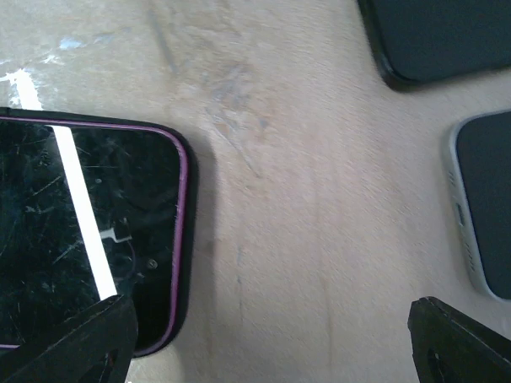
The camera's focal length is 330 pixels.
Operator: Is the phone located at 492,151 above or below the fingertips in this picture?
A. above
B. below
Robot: A
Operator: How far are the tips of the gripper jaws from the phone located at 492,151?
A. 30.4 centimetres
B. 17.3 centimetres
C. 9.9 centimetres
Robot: C
